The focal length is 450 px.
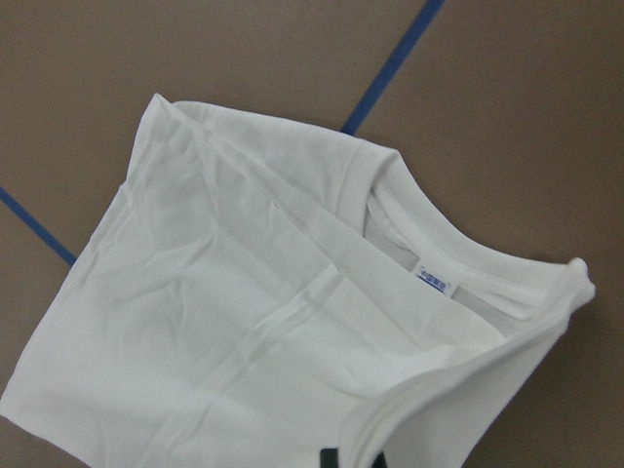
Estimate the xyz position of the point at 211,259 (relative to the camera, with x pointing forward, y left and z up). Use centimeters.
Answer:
(35.4, 8.0, -2.1)

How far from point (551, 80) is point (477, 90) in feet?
0.143

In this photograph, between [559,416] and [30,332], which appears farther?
[30,332]

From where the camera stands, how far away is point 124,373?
0.384 m

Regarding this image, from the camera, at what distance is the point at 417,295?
1.012 ft

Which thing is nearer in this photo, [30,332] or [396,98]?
[396,98]

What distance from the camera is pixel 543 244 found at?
28.6cm

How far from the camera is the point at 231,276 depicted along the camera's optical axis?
349mm

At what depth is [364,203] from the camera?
1.038ft

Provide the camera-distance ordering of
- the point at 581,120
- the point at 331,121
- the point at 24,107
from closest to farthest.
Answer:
the point at 581,120, the point at 331,121, the point at 24,107

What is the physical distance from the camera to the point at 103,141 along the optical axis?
14.99 inches

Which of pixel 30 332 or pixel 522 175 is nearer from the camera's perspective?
pixel 522 175

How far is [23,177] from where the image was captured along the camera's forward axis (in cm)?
41.0

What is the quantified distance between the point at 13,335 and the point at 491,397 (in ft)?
1.380

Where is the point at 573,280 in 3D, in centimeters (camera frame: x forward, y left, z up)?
(27.6, -16.0, -2.9)

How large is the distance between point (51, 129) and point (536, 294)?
0.412 m

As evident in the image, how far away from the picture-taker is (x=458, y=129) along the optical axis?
0.297 metres

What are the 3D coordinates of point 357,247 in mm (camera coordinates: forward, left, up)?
(320, -31, -10)

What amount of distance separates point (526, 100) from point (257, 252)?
0.210m

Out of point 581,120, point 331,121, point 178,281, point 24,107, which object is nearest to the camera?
point 581,120

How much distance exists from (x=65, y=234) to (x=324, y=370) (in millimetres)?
256

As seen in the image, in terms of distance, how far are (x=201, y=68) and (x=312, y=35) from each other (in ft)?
0.299

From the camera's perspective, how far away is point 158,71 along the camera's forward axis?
36.1cm
